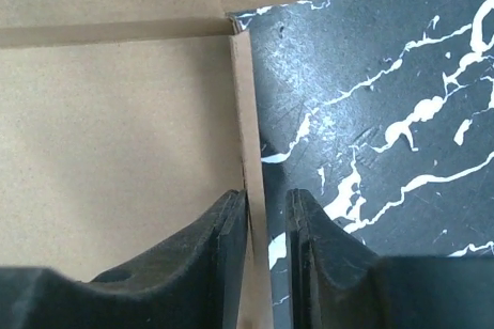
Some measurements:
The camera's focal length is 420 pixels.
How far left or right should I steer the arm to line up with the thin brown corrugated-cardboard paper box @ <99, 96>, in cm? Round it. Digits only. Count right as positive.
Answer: -6
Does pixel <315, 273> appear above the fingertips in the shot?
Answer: no
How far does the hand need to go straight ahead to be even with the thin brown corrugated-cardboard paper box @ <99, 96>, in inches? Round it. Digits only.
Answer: 1
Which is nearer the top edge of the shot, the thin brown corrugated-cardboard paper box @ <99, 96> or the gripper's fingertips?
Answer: the thin brown corrugated-cardboard paper box @ <99, 96>
